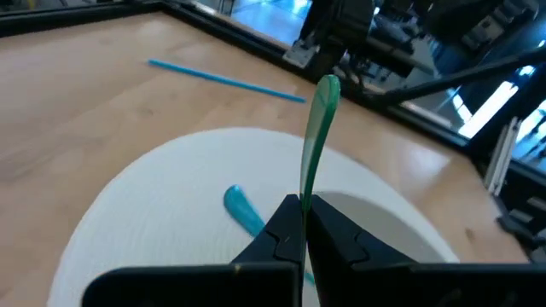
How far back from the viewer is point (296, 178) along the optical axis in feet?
1.055

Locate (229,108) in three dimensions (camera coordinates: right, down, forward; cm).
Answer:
(-6.4, -6.7, 38.8)

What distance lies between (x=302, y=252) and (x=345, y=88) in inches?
21.43

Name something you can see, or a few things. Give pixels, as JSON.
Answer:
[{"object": "green handle", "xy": [317, 136]}]

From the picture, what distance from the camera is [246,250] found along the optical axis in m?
0.065

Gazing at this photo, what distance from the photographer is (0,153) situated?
0.216m

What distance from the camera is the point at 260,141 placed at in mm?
352

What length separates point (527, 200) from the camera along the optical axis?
1.885 feet

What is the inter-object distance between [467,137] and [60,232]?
68.8 cm

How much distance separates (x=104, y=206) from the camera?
21.1cm

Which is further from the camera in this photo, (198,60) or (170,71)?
(198,60)

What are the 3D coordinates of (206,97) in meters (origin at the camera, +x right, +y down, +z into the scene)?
(-0.096, -0.082, 0.387)

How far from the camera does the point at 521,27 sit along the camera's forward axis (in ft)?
0.763

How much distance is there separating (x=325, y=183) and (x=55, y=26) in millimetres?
427

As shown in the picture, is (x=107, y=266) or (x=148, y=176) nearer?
(x=107, y=266)

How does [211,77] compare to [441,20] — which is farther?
[211,77]

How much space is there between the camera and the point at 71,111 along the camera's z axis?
0.277 meters

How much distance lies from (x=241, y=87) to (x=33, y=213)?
318 mm
